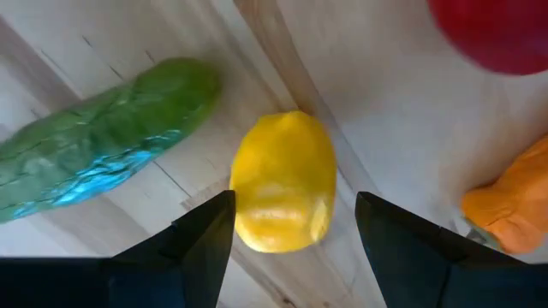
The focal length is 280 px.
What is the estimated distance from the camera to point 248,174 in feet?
0.352

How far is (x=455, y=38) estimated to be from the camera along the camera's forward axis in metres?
0.089

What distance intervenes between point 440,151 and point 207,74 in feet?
0.413

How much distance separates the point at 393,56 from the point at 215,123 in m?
0.091

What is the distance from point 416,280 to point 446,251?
1.3 cm

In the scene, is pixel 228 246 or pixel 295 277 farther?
pixel 295 277

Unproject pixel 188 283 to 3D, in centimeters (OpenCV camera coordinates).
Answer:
(-1.9, 2.8, 6.1)

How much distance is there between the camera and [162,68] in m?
0.104

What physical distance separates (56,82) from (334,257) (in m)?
0.183

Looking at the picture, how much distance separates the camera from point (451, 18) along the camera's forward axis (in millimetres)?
86

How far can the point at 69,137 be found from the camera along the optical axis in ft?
0.353

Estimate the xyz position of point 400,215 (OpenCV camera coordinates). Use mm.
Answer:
(38, 18, 83)

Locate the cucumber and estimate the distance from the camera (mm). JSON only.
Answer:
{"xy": [98, 136], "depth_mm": 106}

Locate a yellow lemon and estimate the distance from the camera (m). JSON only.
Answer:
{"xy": [284, 181], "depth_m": 0.103}

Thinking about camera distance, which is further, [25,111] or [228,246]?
[25,111]

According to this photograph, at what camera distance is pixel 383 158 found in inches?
5.92

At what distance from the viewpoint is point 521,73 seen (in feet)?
0.290

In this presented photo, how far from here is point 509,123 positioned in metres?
0.141
